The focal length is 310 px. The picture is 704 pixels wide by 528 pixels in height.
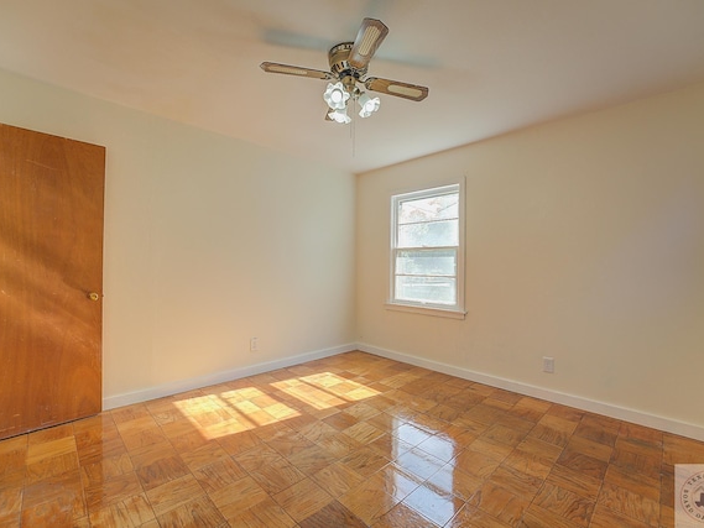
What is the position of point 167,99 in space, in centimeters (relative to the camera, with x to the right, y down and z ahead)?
(-145, -129, 245)

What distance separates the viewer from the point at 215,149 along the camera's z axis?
3.06 m

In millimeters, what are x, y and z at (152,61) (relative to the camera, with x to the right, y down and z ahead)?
(-1277, -1298, 1995)

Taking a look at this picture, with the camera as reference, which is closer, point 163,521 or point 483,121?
point 163,521

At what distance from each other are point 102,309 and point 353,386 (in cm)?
223

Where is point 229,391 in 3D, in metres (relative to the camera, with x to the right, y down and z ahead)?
(-1.15, 1.19, 2.92)

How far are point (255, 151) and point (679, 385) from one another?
410 cm

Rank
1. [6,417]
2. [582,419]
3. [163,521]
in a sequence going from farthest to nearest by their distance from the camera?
[582,419] > [6,417] > [163,521]

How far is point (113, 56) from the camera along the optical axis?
195 centimetres

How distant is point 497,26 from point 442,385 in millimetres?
2880

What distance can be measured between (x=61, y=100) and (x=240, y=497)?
9.72 feet

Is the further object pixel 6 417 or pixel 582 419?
pixel 582 419

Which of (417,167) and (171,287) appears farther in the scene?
(417,167)

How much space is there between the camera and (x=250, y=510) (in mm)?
1518

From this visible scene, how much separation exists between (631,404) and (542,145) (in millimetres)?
2236

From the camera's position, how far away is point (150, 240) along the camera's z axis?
2.70 metres

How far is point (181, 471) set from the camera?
1.79m

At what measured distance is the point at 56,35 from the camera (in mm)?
1778

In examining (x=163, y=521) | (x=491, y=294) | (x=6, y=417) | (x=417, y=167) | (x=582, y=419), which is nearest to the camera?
(x=163, y=521)

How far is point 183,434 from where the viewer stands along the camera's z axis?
2.18 meters

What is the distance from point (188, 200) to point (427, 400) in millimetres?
2839

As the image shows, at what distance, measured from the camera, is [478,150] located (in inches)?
127

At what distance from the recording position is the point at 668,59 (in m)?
1.93
